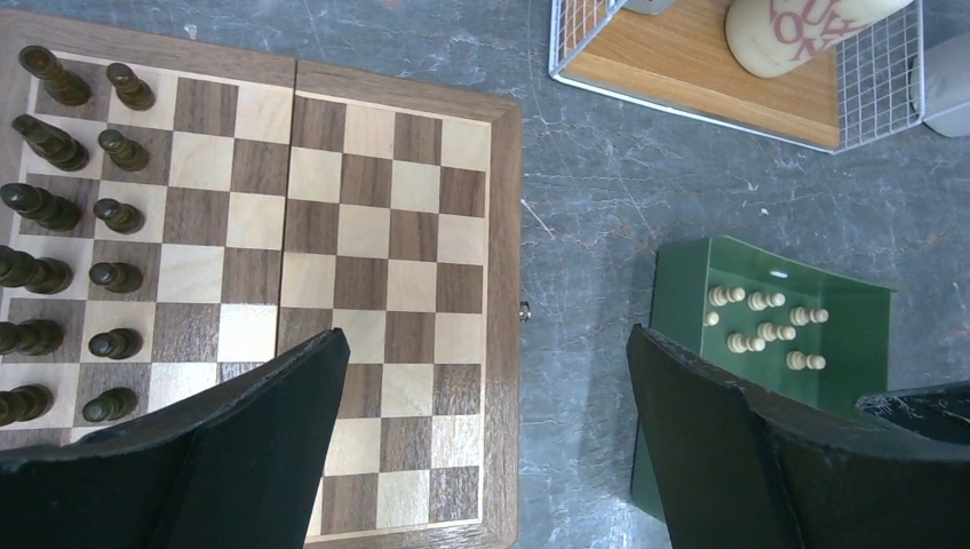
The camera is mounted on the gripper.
Prompt: To separate the pale pawn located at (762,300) from the gripper, is it good advice to move the pale pawn toward the camera image's left?
Response: no

Prompt: Hand placement for shoving the pale pawn toward the gripper: right or left side of it, from the camera's view?
Response: right

